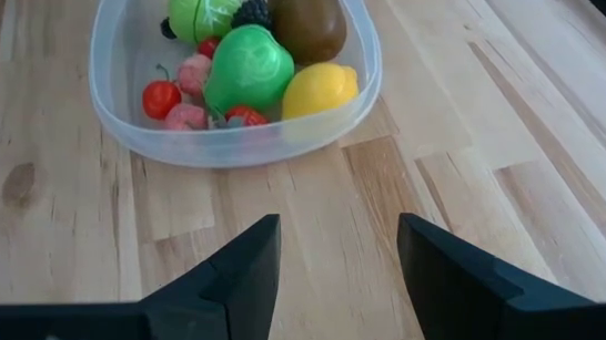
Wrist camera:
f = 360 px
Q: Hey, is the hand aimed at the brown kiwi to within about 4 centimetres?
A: no
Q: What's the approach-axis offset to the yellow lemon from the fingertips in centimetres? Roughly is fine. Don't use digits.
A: eleven centimetres
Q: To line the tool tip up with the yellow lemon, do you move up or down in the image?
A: up
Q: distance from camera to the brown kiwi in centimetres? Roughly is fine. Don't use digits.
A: twenty-three centimetres
